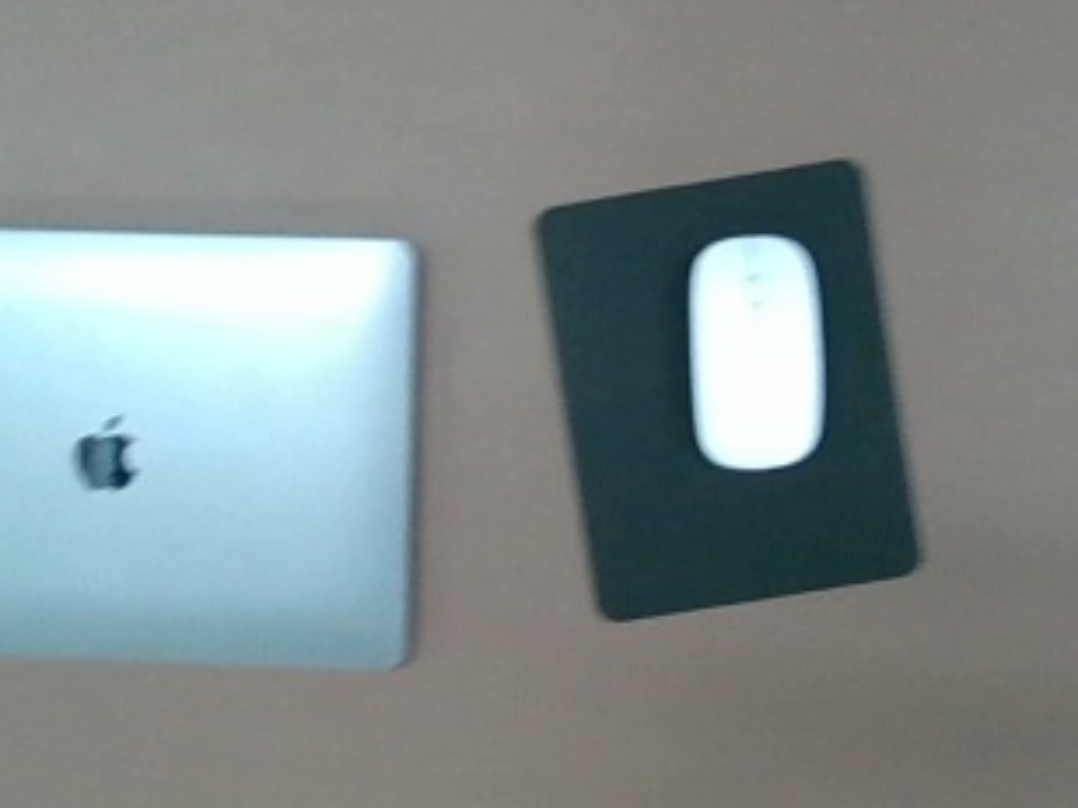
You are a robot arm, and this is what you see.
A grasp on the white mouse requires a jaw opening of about 6.5cm.
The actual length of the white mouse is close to 11.4cm.
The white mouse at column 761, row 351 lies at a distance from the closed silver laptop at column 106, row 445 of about 32.5cm.
